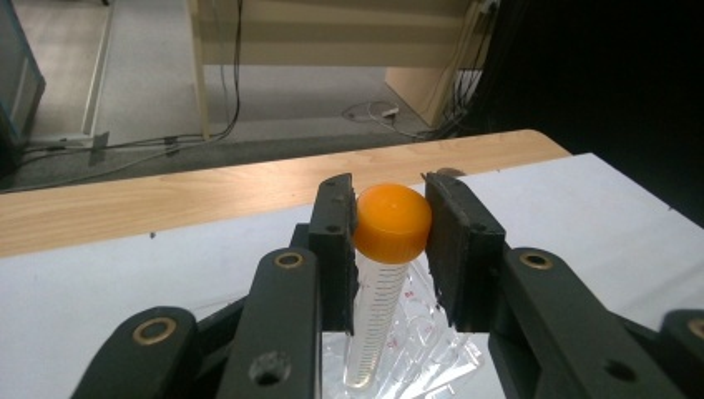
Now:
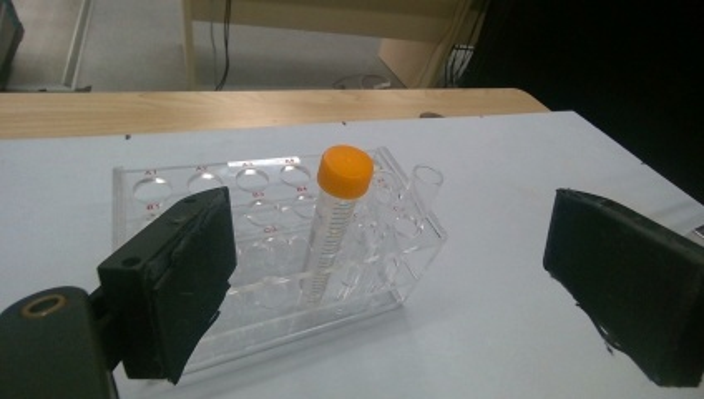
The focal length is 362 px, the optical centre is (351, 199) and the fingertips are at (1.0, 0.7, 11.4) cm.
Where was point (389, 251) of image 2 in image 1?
[423, 388]
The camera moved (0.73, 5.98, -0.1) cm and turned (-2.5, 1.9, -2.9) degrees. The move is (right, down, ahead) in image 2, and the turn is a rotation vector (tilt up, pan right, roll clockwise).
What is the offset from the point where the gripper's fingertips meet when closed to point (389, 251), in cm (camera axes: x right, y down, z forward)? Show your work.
Match in image 1: (423, 388)
Lens distortion: small
With the camera's turn undone = (423, 388) rotated by (2.5, -1.9, 2.9) degrees = (400, 370)
Parallax in y = 370 - 251 = 119 px
Pixels from centre = 370 - 199 = 171 px
Depth = (focal length * move down - pixels from centre * move ahead) / parallax = (362 * 5.98 - 171 * (-0.1)) / 119 = (2164.76 - (-17.1)) / 119 = 2181.86 / 119 = 18.3 cm
Right of the camera = (x - centre x) * depth / focal length = (389 - 351) * 18.3 / 362 = 1.9 cm
Down from the camera = (y - centre y) * depth / focal length = (251 - 199) * 18.3 / 362 = 2.6 cm
Offset = (right, down, depth) - fingertips = (1.9, 2.6, 18.3) - (1.0, 0.7, 11.4) = (0.9, 1.9, 6.9) cm
Between the fingers? no
